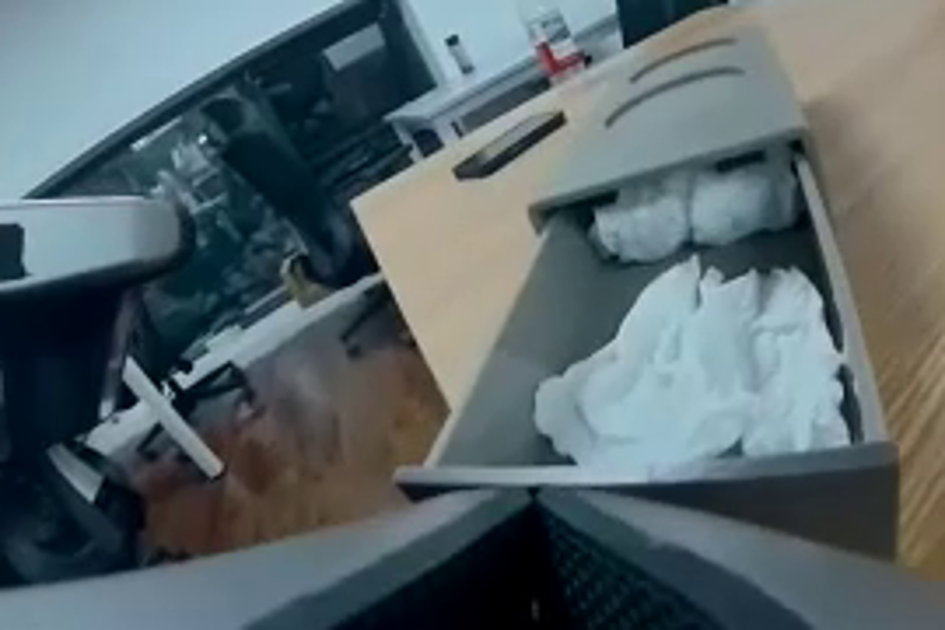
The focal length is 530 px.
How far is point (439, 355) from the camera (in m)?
0.293
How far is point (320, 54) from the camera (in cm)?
251.2
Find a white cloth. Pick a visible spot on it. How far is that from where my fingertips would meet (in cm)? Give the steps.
Where the fingertips would meet: pixel (502, 486), depth ≈ 10.7 cm
White cloth: pixel (649, 222), depth ≈ 20.8 cm
Forward = object depth - fingertip depth = 20.8 - 10.7 = 10.1 cm
Right of the fingertips ≈ 5.3 cm
Down from the fingertips ≈ -5.9 cm
Total distance = √(forward² + right² + down²) = √(10.1² + 5.3² + (-5.9)²) = 12.8 cm
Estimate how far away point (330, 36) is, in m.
2.509
